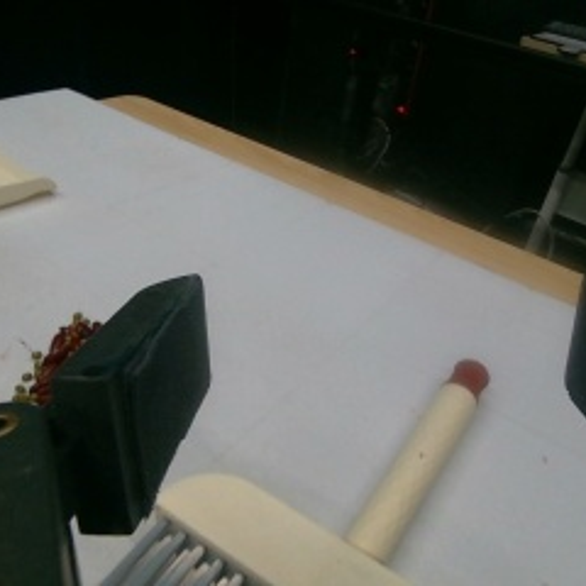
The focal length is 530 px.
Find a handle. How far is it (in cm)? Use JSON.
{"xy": [391, 506], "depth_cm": 24.8}
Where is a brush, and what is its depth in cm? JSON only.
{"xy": [230, 538], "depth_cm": 21.1}
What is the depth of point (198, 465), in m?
0.26
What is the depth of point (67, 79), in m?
1.09
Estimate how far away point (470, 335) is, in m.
0.37
